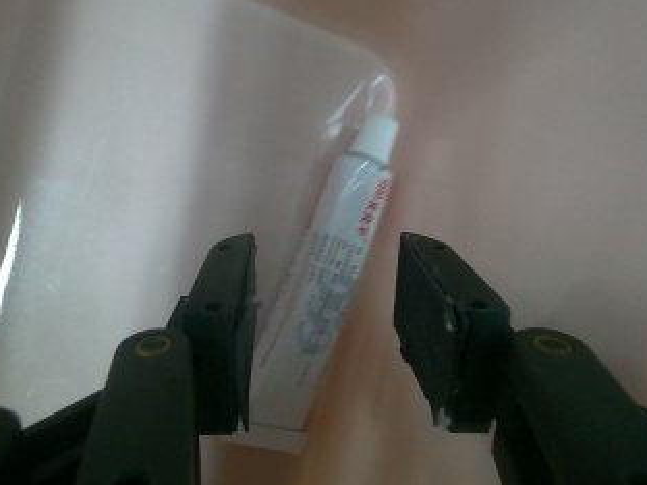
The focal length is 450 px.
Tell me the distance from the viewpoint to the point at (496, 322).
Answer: Approximately 7.5 centimetres.
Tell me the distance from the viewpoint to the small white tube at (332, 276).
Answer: Approximately 16.9 centimetres.
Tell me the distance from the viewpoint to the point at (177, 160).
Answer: Approximately 15.3 centimetres.
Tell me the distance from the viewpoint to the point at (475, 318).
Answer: Approximately 7.4 centimetres.
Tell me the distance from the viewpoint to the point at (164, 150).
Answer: Approximately 15.1 centimetres.
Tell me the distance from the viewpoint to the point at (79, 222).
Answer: Approximately 14.1 centimetres.
